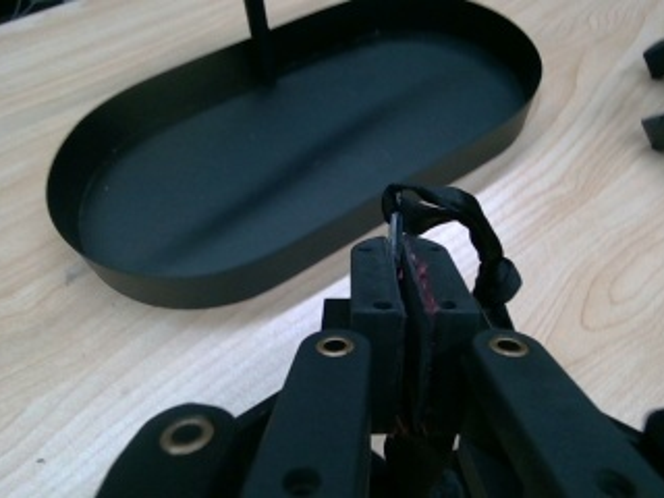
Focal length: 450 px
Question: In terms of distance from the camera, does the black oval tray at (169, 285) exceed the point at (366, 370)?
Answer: yes

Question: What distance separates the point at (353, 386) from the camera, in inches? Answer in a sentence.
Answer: In this image, the depth of the point at (353, 386) is roughly 2.4 inches.

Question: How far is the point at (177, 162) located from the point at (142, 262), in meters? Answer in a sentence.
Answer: The actual distance between the point at (177, 162) and the point at (142, 262) is close to 0.071 meters.

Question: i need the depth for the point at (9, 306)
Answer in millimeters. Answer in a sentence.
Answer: The point at (9, 306) is at a depth of 226 millimeters.

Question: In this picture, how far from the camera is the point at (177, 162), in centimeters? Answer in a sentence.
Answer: The point at (177, 162) is at a depth of 27.3 centimeters.

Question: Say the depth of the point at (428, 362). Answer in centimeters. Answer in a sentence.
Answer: Along the camera's viewing axis, the point at (428, 362) is 7.9 centimeters out.

